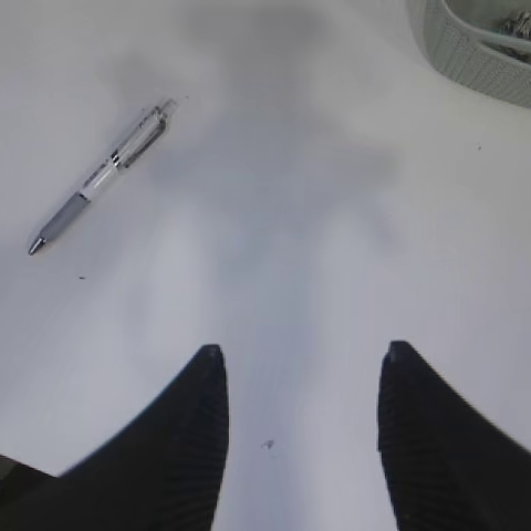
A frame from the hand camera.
fingertips to the pen @ (100, 178) - 319 mm
tool tip to the basket @ (503, 66) - 286 mm
